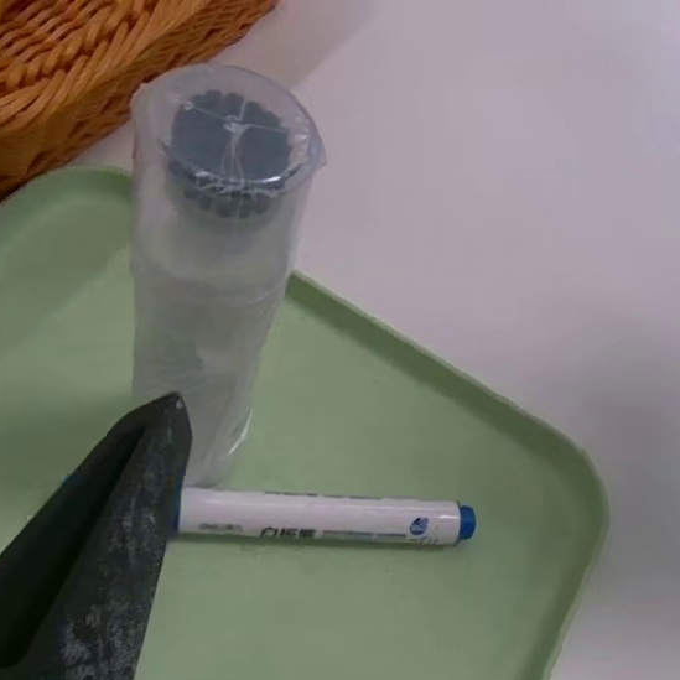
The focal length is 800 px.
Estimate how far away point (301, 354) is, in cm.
32.5
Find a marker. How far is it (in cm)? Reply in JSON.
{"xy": [260, 515], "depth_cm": 27.3}
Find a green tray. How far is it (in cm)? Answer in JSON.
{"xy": [343, 670], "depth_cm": 27.1}
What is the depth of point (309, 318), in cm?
33.4
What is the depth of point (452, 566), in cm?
30.0
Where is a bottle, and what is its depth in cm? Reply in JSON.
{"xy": [228, 159], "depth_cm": 16.3}
